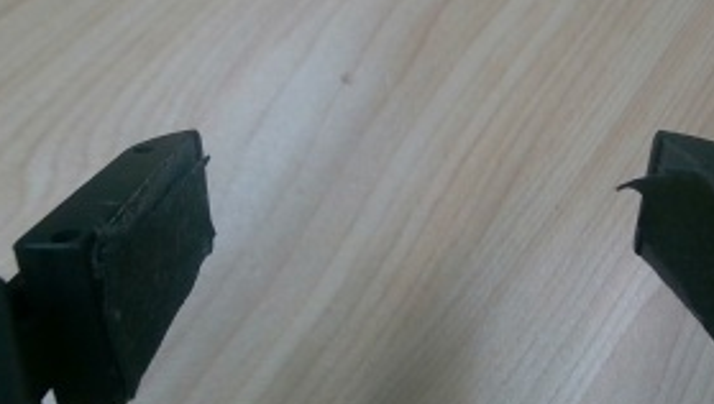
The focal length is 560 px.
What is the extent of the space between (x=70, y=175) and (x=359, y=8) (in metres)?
0.103

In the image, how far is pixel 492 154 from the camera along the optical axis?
16.4 centimetres

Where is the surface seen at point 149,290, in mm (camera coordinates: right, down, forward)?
(-30, 13, 83)

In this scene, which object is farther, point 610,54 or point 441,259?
point 610,54

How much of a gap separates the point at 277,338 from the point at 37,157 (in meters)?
0.085

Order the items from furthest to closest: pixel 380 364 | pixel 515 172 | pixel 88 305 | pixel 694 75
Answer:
1. pixel 694 75
2. pixel 515 172
3. pixel 380 364
4. pixel 88 305

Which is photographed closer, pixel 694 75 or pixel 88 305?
pixel 88 305

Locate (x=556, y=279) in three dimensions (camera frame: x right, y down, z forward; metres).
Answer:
(0.054, 0.021, 0.149)

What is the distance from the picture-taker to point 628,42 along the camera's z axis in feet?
0.611

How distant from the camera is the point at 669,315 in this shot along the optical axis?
0.146 metres

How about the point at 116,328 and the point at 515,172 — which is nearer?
the point at 116,328

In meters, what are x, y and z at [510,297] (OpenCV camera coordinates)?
(0.041, 0.025, 0.146)

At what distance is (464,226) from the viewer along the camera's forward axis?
15.4 cm

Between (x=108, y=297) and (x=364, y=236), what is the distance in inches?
3.39

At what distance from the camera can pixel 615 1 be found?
0.637 feet

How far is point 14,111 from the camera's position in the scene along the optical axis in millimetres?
163

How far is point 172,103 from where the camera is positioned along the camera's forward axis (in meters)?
0.166

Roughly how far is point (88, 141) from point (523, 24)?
14.3cm

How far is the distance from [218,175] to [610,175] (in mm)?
115

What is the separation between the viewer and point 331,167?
160 millimetres

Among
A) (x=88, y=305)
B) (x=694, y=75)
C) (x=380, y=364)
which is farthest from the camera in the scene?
(x=694, y=75)

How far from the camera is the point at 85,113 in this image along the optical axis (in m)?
0.164

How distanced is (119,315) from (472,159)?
11.3cm
